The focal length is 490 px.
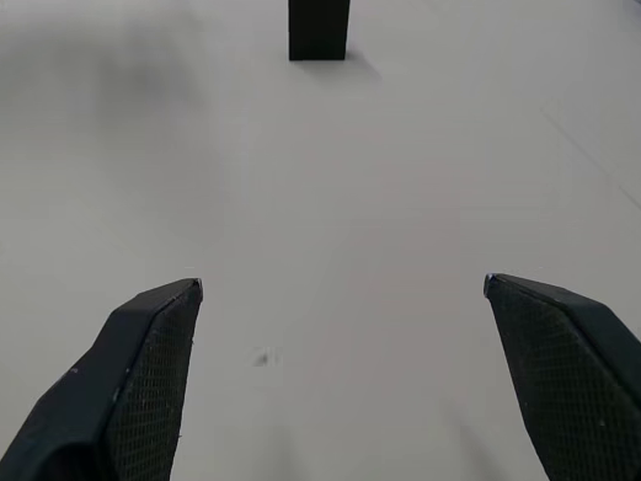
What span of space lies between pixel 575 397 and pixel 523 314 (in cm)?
2.1

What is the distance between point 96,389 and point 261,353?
158mm

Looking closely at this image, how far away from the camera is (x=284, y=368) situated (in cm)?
21.0

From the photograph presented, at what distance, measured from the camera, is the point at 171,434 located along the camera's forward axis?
0.256 feet

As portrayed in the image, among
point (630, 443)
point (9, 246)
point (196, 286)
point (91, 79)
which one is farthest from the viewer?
point (91, 79)

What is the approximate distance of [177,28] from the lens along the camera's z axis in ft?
1.377

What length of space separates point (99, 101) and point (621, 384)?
36.7cm

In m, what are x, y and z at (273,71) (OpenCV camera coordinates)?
(-0.037, -0.133, 0.383)

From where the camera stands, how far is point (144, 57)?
1.269 feet

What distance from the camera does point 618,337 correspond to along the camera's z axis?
71mm

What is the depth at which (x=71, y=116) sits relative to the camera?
334mm

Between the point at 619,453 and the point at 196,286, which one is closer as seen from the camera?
the point at 619,453

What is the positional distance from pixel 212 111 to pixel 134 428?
1.013ft

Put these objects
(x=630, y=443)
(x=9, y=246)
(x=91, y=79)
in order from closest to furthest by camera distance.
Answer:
(x=630, y=443)
(x=9, y=246)
(x=91, y=79)

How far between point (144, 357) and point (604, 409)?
0.206ft

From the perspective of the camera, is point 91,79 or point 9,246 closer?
point 9,246

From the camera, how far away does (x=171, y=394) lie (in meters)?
0.078

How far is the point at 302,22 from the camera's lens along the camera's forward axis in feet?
1.202

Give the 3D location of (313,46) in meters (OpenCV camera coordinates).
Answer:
(-0.006, -0.153, 0.384)

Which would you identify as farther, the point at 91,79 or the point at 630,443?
the point at 91,79

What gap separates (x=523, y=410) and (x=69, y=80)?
0.388 meters

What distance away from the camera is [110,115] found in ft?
1.102

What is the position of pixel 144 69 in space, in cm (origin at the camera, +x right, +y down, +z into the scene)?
(-13.8, -13.4, 37.6)
